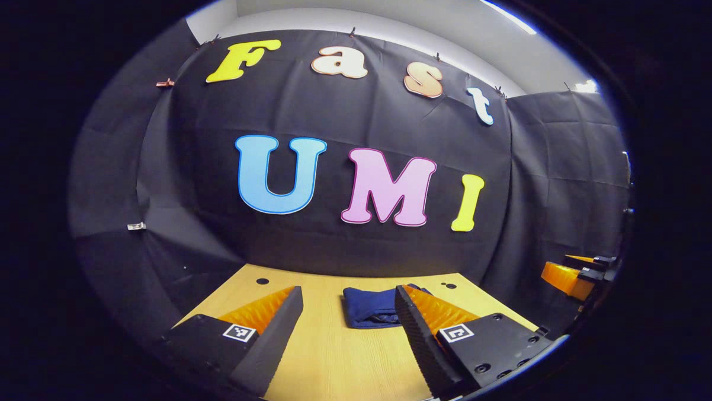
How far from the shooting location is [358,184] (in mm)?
673

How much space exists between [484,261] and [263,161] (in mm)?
1224

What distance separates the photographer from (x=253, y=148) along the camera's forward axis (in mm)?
581

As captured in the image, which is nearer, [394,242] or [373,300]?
[373,300]

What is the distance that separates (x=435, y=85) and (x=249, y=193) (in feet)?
3.159

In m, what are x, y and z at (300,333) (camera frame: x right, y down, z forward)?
(-0.156, 0.436, 0.402)

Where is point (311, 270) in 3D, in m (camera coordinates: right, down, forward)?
(-0.191, 0.340, 0.749)

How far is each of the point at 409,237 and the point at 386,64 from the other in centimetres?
87.6

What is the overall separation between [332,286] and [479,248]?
0.780 m

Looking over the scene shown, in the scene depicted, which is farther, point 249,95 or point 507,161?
point 507,161

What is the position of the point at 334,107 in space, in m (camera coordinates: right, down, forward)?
(-0.076, -0.395, 0.625)

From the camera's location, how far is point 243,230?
2.151 ft

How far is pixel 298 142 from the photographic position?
0.610 metres

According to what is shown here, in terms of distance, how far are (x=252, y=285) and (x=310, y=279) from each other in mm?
255

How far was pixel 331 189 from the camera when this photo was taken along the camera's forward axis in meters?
0.667

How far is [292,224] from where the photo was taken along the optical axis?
671 mm

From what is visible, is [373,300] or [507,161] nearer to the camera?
[373,300]

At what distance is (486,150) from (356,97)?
0.687 metres

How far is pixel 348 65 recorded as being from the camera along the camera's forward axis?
24.00 inches

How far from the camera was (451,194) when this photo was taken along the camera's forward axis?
0.747 meters

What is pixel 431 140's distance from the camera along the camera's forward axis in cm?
70.4
